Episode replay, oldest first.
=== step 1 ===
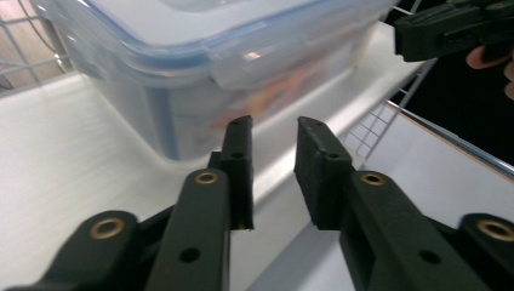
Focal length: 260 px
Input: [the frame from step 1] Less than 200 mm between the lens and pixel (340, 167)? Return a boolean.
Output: True
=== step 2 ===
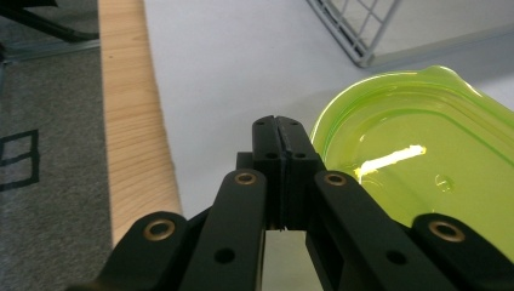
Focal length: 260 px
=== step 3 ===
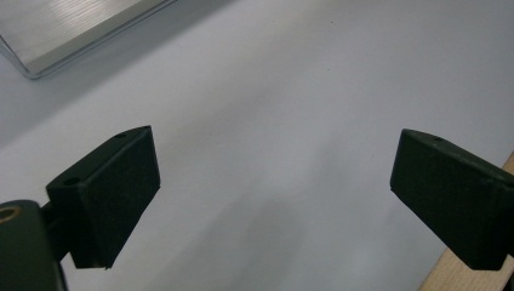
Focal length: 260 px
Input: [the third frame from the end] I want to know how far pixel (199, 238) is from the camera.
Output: 55 mm
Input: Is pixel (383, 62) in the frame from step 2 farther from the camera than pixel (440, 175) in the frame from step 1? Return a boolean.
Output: False
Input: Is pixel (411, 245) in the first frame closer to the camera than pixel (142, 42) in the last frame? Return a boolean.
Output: True
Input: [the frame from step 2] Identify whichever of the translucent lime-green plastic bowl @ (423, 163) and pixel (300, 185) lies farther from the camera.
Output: The translucent lime-green plastic bowl @ (423, 163)
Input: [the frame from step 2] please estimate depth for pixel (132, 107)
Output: 181 mm
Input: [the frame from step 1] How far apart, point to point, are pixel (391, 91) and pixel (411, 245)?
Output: 180 mm
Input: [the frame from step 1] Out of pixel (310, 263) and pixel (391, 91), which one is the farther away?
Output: Pixel (310, 263)
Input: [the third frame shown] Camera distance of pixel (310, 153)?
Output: 154 mm
